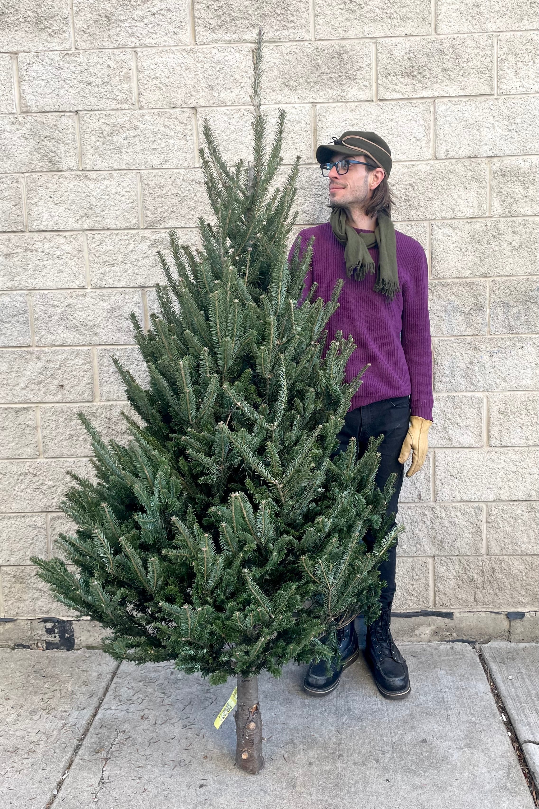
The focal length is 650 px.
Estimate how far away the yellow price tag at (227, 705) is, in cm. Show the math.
Edge pixels: (237, 689), (214, 726)
Actual span ≈ 15.5 cm
Span in the image = sqrt((237 - 214)^2 + (726 - 689)^2) = 44 px
Depth = focal length * actual span / span in the image = 650 * 15.5 / 44 = 229.0 cm
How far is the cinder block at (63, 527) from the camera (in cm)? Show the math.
Edge pixels: (62, 512), (62, 558)
Actual span ≈ 24.6 cm
Span in the image = 558 - 512 = 46 px
Depth = focal length * actual span / span in the image = 650 * 24.6 / 46 = 347.6 cm
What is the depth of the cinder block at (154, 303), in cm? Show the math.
Edge pixels: (149, 288), (154, 312)
Actual span ≈ 12.4 cm
Span in the image = sqrt((154 - 149)^2 + (312 - 288)^2) = 25 px
Depth = focal length * actual span / span in the image = 650 * 12.4 / 25 = 322.4 cm
